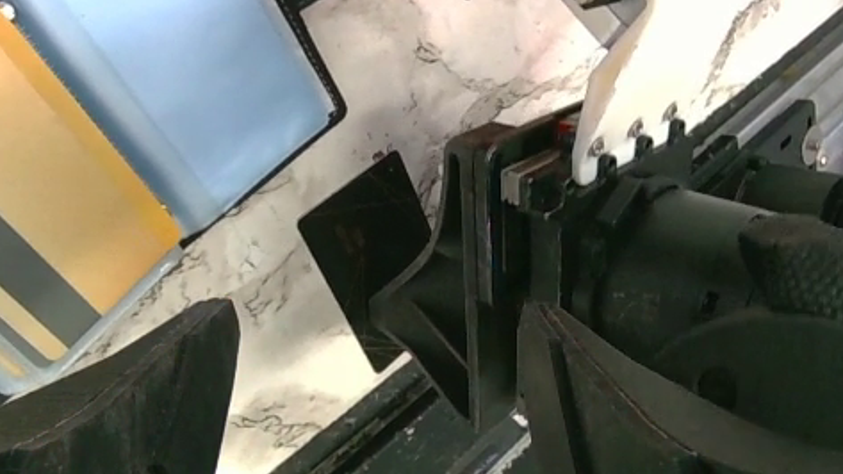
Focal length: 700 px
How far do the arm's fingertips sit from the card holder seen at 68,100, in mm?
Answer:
111 millimetres.
